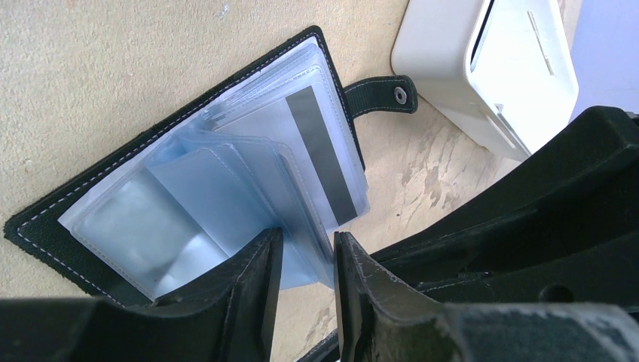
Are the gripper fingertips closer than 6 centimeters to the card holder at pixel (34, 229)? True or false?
false
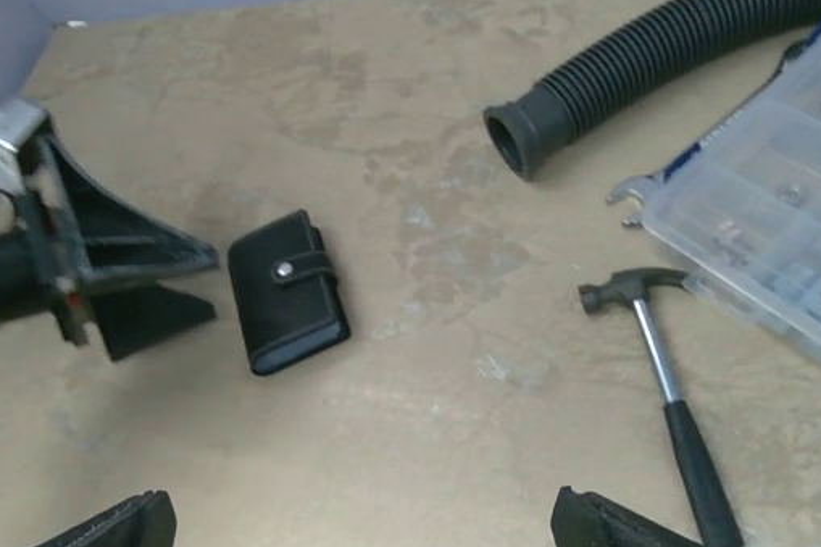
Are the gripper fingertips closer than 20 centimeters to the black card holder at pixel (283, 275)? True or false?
false
